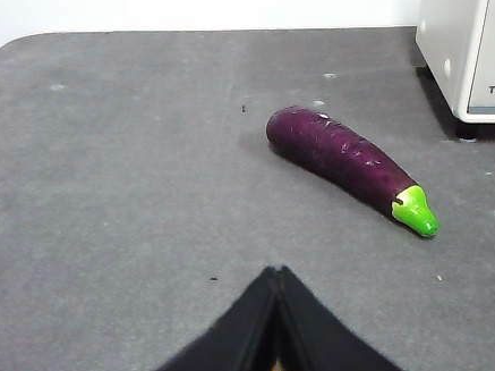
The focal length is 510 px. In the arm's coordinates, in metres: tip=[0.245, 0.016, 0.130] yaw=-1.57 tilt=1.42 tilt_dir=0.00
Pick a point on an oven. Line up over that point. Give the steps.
Oven: pixel (471, 20)
Spot straight below the gripper: below the image
Error right in the image ≈ 0.143 m
Error up in the image ≈ 0.300 m
Image right, in the arm's axes = (cos(yaw), sin(yaw)) = (cos(-1.57), sin(-1.57)) = (0.001, -1.000)
Image up, in the arm's axes = (-sin(yaw), cos(yaw)) = (1.000, 0.001)
Move = error right × image right + error up × image up = 0.143 × (0.001, -1.000) + 0.300 × (1.000, 0.001) = (0.300, -0.143) m
New position = tip + move = (0.245, 0.016) + (0.300, -0.143) = (0.545, -0.127) m
Length of the move = √(0.300² + (-0.143)²) = 0.332 m
Lined up already (within 0.02 m)? 0.332 ≥ 0.02, so no
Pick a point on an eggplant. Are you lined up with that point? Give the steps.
Eggplant: pixel (341, 152)
Spot straight below the gripper: below the image
Error right in the image ≈ 0.044 m
Error up in the image ≈ 0.236 m
Image right, in the arm's axes = (cos(yaw), sin(yaw)) = (cos(-1.57), sin(-1.57)) = (0.001, -1.000)
Image up, in the arm's axes = (-sin(yaw), cos(yaw)) = (1.000, 0.001)
Move = error right × image right + error up × image up = 0.044 × (0.001, -1.000) + 0.236 × (1.000, 0.001) = (0.236, -0.044) m
New position = tip + move = (0.245, 0.016) + (0.236, -0.044) = (0.481, -0.028) m
Length of the move = √(0.236² + (-0.044)²) = 0.240 m
Lined up (within 0.02 m)? 0.240 ≥ 0.02, so no
